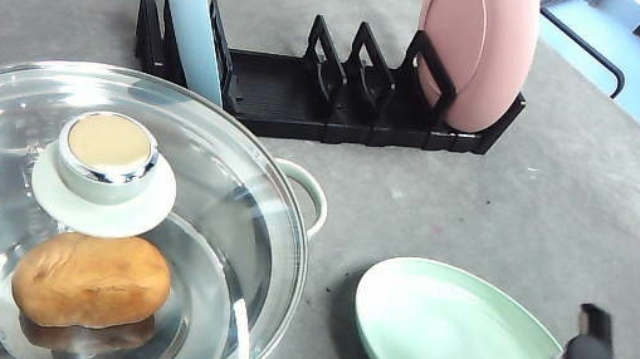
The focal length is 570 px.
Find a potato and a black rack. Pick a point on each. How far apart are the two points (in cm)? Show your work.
Potato: pixel (77, 278), depth ≈ 33.9 cm
Black rack: pixel (314, 96), depth ≈ 63.9 cm
Difference in the image plane ≈ 25.9 cm
Depth difference = 63.9 − 33.9 = 30.0 cm
Total distance = √(difference in the image plane² + depth difference²) = √(25.9² + 30.0²) = 39.6 cm
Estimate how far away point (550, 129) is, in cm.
76.2
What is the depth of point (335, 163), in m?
0.608
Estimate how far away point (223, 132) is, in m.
0.389
